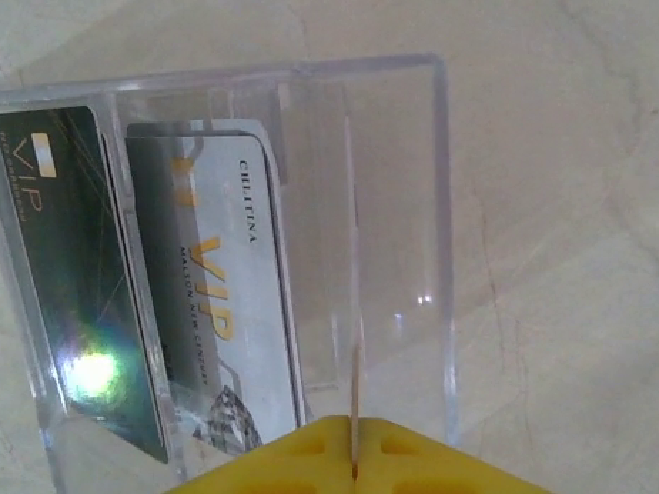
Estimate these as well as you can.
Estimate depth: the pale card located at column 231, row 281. 13.1 centimetres
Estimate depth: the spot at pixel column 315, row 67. 16.5 centimetres
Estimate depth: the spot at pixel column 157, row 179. 13.7 centimetres
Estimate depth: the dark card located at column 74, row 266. 14.3 centimetres
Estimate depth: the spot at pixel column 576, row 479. 21.6 centimetres
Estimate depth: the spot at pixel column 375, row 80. 16.7 centimetres
